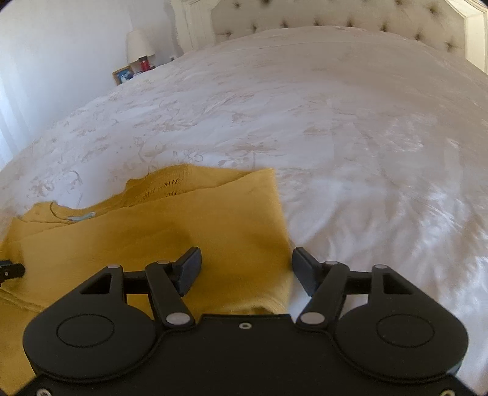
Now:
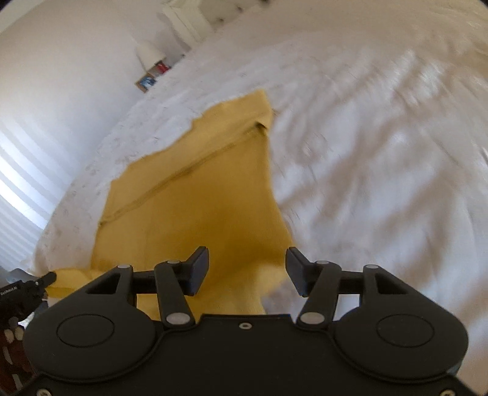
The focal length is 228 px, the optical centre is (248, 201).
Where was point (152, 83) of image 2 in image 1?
[128, 78]
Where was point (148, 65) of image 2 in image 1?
[133, 58]
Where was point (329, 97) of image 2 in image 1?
[419, 271]
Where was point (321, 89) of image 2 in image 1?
[400, 235]
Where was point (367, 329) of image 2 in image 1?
on the gripper
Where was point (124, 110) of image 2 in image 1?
[90, 99]
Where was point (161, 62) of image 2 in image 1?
[146, 59]
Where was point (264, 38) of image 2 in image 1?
[277, 70]
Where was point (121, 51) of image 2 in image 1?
[113, 31]
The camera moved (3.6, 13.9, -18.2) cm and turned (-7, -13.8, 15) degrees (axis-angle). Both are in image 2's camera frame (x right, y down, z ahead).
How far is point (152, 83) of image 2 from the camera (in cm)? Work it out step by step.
Same point in image 1: (128, 78)
Lens distortion: too large to triangulate
Depth ≈ 151.7 cm
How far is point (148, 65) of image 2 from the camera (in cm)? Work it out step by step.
Same point in image 1: (133, 58)
Lens distortion: too large to triangulate
Depth ≈ 138.0 cm
